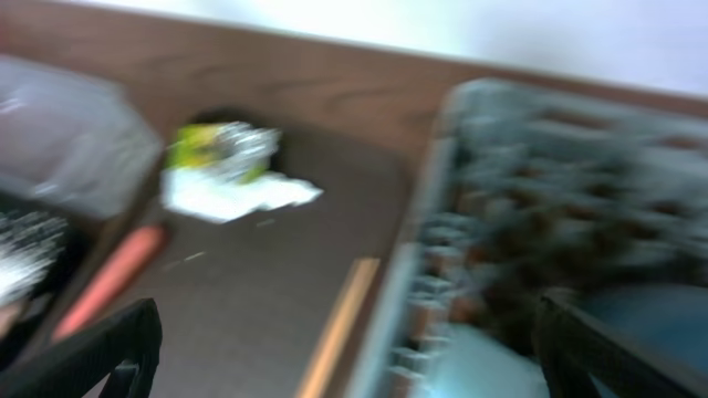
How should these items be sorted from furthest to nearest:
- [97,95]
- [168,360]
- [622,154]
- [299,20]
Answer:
[299,20], [97,95], [168,360], [622,154]

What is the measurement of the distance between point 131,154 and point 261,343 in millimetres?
261

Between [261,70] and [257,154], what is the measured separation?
160mm

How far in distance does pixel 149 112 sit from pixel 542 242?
0.505 m

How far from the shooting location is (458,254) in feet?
1.120

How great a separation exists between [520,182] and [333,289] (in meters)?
0.216

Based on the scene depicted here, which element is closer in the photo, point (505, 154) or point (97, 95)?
point (505, 154)

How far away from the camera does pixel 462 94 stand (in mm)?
314

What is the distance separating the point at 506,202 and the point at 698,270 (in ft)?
0.538

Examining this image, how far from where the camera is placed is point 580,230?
0.337 m

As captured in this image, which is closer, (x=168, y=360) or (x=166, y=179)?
(x=168, y=360)

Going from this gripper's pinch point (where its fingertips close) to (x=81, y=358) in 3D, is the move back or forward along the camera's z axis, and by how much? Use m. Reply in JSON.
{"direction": "back", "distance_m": 0.029}

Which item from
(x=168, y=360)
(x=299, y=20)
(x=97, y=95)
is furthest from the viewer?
(x=299, y=20)

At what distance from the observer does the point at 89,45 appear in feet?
1.841

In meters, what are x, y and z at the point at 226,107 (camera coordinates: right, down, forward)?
(-0.164, -0.117, 0.471)

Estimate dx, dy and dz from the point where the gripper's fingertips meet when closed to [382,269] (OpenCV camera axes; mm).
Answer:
(31, 36, 260)

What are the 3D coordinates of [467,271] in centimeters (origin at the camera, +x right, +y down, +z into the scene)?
(11.0, 7.0, 33.7)

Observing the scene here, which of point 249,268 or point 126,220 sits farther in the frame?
point 126,220

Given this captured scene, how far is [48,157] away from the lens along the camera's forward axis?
18.61 inches

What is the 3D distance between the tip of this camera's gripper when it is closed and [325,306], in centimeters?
26.5

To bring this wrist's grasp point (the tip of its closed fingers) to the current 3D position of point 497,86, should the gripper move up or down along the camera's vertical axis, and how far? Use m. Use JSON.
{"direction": "up", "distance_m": 0.132}

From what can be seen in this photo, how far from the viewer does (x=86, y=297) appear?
0.367 m

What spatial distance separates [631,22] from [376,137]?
0.274m

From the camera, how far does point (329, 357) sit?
0.327 meters

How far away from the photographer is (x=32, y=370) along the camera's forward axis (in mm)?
61

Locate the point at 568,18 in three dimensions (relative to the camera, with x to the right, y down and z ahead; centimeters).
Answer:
(22.2, -18.3, 36.4)

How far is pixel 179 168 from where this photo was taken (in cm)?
42.6
